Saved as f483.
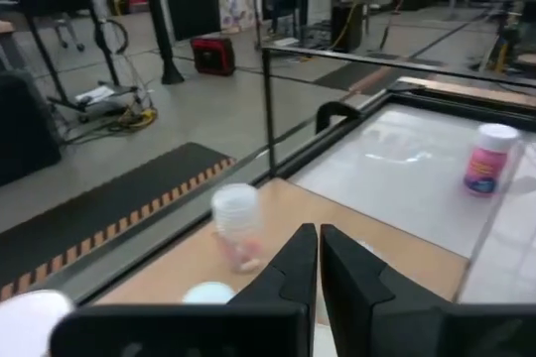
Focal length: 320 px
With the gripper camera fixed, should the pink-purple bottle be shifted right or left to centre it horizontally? left
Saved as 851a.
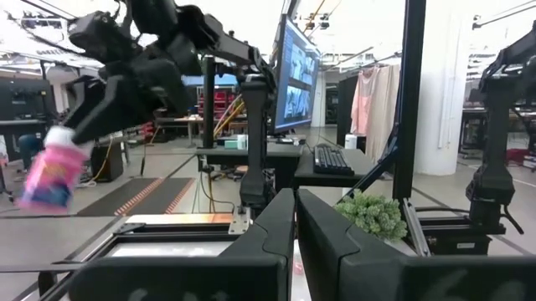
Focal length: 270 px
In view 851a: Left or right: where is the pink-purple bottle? left
